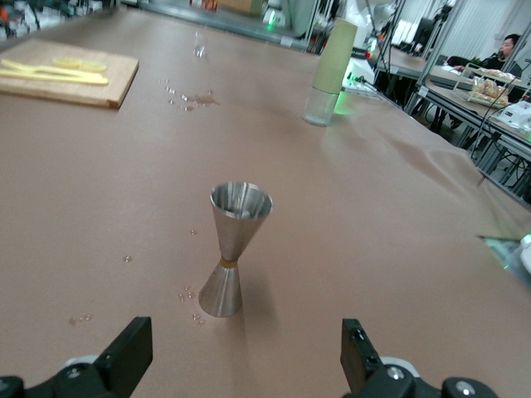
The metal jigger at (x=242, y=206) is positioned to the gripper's left.
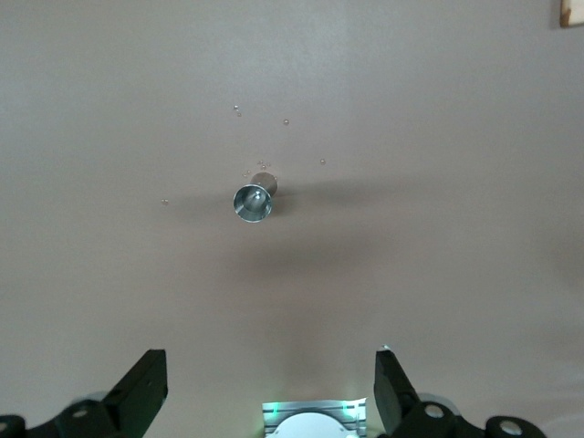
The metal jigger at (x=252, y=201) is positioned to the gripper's left.
